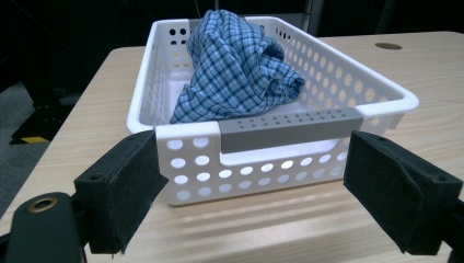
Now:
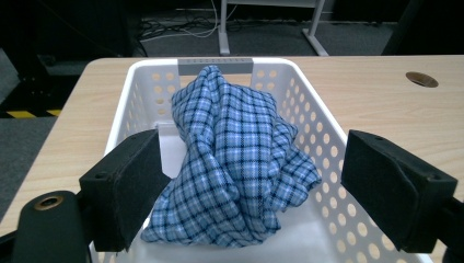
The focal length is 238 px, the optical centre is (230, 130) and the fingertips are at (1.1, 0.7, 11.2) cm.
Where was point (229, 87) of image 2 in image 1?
[229, 12]
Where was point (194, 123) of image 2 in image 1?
[206, 30]
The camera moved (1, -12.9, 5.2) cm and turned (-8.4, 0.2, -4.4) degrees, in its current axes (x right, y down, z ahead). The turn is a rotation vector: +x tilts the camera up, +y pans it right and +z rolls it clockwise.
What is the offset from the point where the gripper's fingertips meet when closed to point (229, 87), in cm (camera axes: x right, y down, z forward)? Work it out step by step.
Match in image 1: (229, 12)
Lens distortion: small
Corrected for the turn = (229, 12) rotated by (8.4, -0.2, 4.4) degrees = (239, -35)
Parallax in y = -35 - 87 = -122 px
Pixels from centre = -35 - 130 = -165 px
Depth = (focal length * move down - pixels from centre * move ahead) / parallax = (238 * (-12.9) - (-165) * 5.2) / (-122) = (-3070.2 - (-858)) / (-122) = -2212.2 / (-122) = 18.1 cm
Right of the camera = (x - centre x) * depth / focal length = (229 - 230) * 18.1 / 238 = -0.1 cm
Down from the camera = (y - centre y) * depth / focal length = (87 - 130) * 18.1 / 238 = -3.3 cm
Offset = (right, down, depth) - fingertips = (-0.1, -3.3, 18.1) - (1.1, 0.7, 11.2) = (-1.2, -4.0, 6.9) cm
Between the fingers? no
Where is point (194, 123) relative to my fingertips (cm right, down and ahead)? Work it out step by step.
Match in image 1: (206, 30)
Lens distortion: small
Corrected for the turn = (206, 30) rotated by (8.4, -0.2, 4.4) degrees = (213, -16)
Parallax in y = -16 - 123 = -139 px
Pixels from centre = -16 - 130 = -146 px
Depth = (focal length * move down - pixels from centre * move ahead) / parallax = (238 * (-12.9) - (-146) * 5.2) / (-139) = (-3070.2 - (-759.2)) / (-139) = -2311 / (-139) = 16.6 cm
Right of the camera = (x - centre x) * depth / focal length = (194 - 230) * 16.6 / 238 = -2.5 cm
Down from the camera = (y - centre y) * depth / focal length = (123 - 130) * 16.6 / 238 = -0.5 cm
Offset = (right, down, depth) - fingertips = (-2.5, -0.5, 16.6) - (1.1, 0.7, 11.2) = (-3.6, -1.2, 5.4) cm
Between the fingers? no
